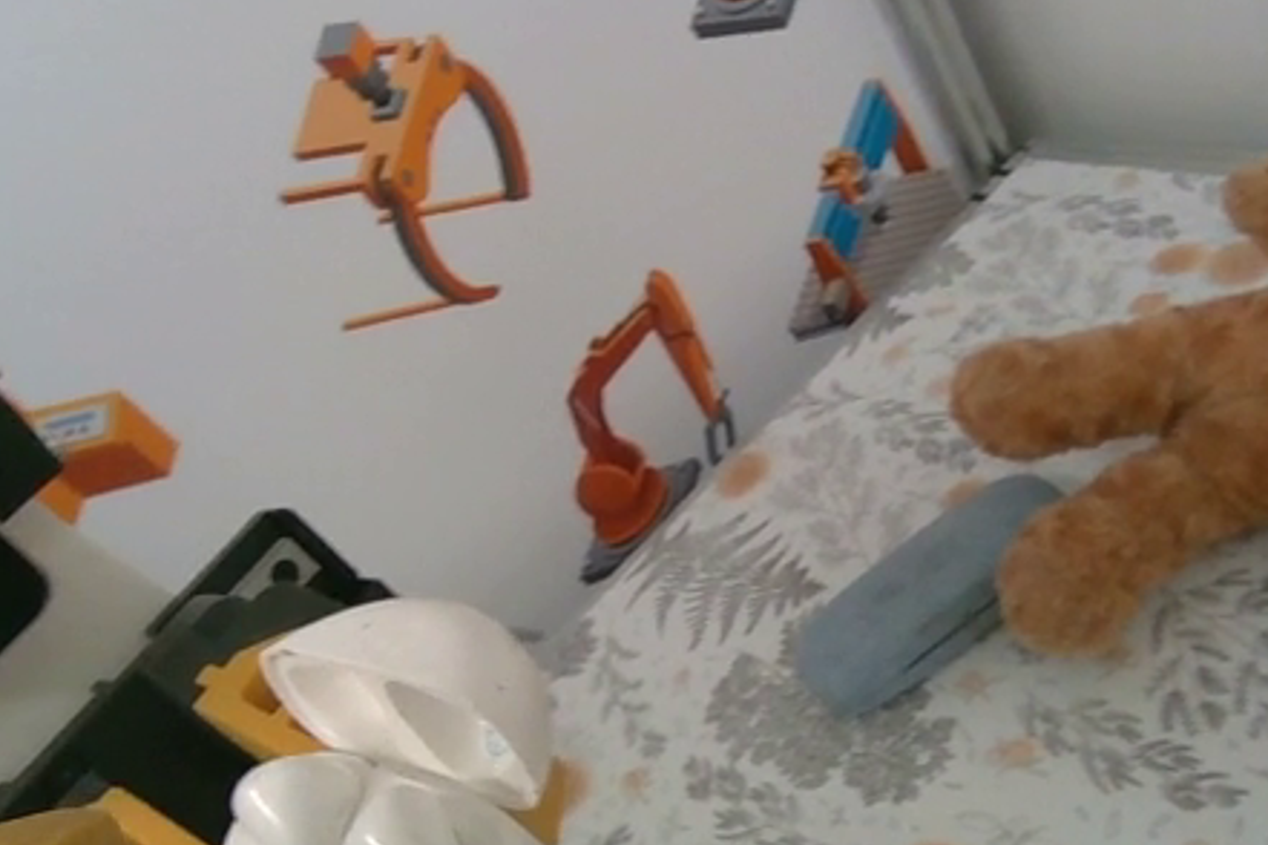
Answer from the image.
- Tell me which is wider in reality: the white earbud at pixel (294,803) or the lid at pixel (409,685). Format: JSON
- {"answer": "lid"}
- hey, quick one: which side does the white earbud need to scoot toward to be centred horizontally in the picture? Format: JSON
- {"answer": "right"}
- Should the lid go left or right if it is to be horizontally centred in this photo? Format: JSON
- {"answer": "right"}
